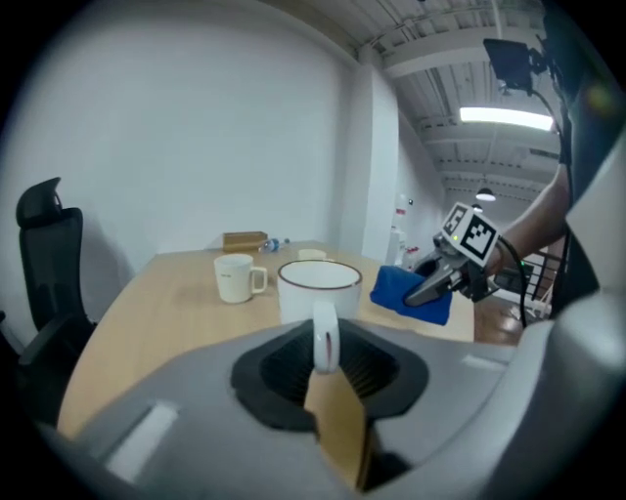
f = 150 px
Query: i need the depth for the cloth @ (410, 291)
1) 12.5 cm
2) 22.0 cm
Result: 2)
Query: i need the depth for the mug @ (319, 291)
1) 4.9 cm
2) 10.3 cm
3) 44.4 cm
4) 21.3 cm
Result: 2)
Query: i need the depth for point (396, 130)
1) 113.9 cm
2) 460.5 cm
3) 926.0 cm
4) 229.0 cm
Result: 1)
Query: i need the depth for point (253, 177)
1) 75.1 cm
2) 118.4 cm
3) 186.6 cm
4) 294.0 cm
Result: 1)
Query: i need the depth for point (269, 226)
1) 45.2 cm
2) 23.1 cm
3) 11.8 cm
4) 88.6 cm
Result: 4)
